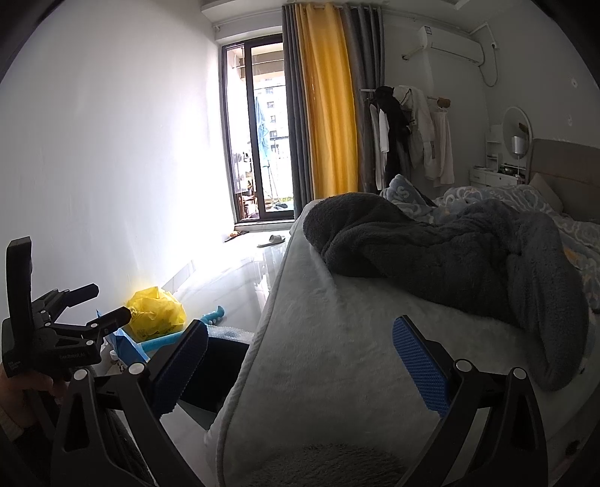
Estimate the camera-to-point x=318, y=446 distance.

0.6 feet

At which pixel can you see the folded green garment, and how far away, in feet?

folded green garment not found

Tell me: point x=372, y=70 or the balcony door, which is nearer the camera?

point x=372, y=70

